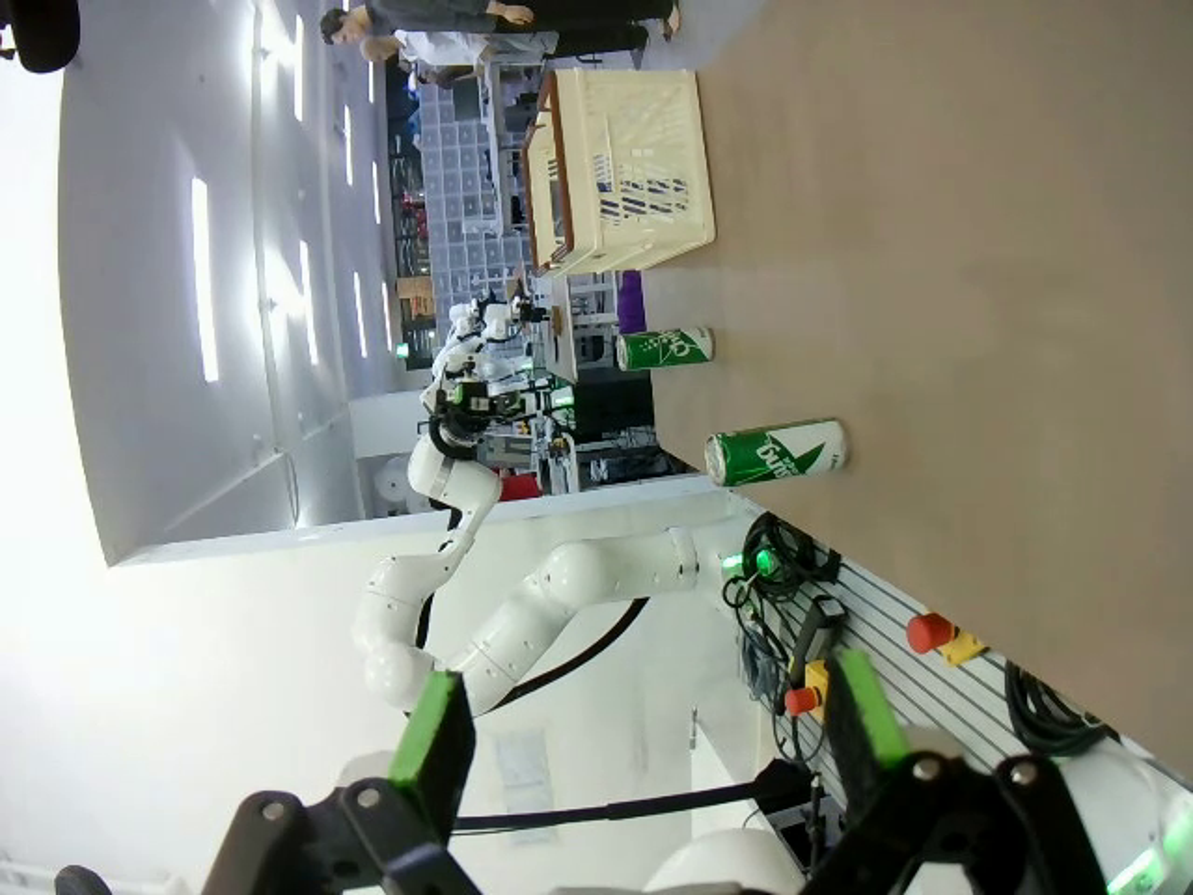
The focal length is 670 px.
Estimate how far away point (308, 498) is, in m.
4.147
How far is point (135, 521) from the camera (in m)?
2.155
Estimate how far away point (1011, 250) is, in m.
0.376
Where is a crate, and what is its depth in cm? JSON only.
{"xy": [619, 194], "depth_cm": 83.5}
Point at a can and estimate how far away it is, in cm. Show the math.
Location: (802, 448)
Edges: (772, 427), (779, 477)
Apparent size = √((779 − 772)² + (477 − 427)²) = 50 px
Physical size ≈ 4.8 cm
Distance from the camera = focal length × physical size / apparent size = 670 × 4.8 / 50 = 64.3 cm
